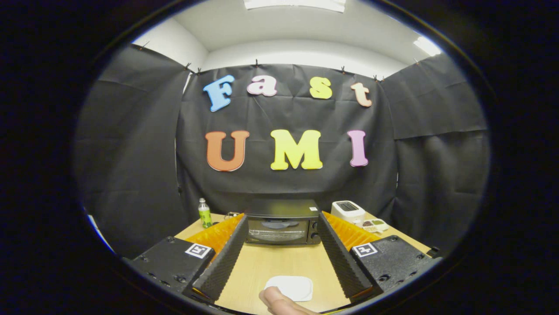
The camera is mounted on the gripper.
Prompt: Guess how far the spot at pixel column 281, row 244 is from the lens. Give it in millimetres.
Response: 526 mm, roughly.

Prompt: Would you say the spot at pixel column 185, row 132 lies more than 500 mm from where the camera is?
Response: yes

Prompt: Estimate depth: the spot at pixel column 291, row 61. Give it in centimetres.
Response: Maybe 101 cm.

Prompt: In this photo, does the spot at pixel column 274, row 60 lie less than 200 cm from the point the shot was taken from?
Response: yes

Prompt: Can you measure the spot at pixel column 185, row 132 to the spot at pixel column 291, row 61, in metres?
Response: Around 1.15 m.

